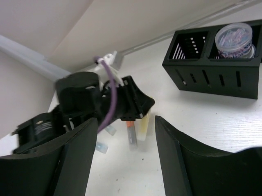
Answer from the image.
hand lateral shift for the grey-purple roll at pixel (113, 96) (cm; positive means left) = 3
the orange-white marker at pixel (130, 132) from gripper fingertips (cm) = 36
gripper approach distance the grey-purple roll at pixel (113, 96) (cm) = 12
